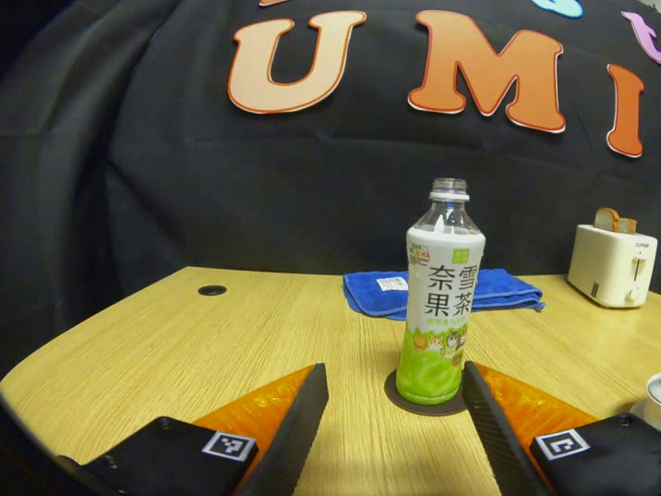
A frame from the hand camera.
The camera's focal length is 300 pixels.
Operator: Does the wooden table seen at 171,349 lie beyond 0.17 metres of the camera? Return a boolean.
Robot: True
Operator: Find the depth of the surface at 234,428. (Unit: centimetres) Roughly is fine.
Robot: 9 centimetres.
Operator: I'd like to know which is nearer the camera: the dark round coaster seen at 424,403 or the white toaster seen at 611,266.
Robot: The dark round coaster.
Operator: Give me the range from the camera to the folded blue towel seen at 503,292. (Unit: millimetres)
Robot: 440 millimetres.
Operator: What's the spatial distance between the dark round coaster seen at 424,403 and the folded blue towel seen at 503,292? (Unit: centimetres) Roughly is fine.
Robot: 31 centimetres.
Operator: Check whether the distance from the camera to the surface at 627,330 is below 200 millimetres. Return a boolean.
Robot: False
